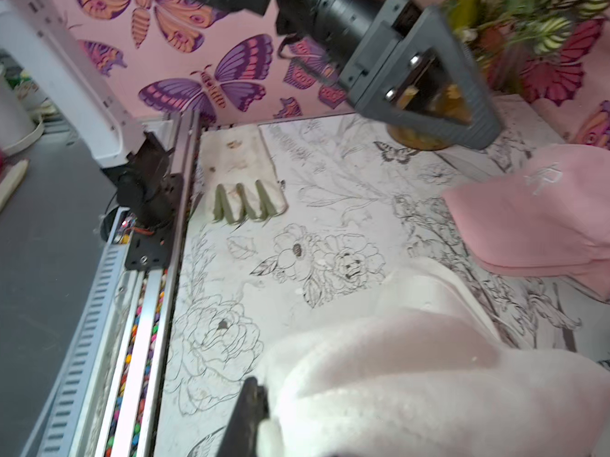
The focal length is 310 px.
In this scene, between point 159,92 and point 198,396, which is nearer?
point 198,396

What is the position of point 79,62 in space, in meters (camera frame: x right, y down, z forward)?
(-0.262, -0.179, 0.326)

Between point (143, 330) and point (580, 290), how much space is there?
58.9cm

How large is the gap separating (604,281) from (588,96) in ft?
1.162

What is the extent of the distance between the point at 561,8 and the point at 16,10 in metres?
0.646

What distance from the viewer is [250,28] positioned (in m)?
0.608

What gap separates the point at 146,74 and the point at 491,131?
0.700m

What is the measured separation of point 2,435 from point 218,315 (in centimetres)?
27.8

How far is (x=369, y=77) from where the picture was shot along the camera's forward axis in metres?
0.195

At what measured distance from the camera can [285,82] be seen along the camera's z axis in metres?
0.703

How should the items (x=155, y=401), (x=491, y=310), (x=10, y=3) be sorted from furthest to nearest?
1. (x=491, y=310)
2. (x=155, y=401)
3. (x=10, y=3)

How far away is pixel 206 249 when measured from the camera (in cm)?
49.3

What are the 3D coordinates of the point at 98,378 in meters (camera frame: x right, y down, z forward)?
(-0.266, 0.180, 0.376)

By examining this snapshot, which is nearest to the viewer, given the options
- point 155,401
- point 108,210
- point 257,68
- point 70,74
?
point 70,74

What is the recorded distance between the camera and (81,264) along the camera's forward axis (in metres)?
0.474

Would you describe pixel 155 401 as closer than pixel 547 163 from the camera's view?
Yes

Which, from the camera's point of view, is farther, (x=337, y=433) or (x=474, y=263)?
(x=474, y=263)

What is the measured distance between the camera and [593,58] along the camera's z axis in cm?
58.7

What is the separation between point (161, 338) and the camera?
1.340 ft

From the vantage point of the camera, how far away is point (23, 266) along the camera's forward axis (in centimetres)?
47.0

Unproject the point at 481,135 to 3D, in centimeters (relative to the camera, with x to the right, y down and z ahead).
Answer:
(10.0, -5.0, 18.7)

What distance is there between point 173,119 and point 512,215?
2.260ft

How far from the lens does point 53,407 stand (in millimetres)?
356
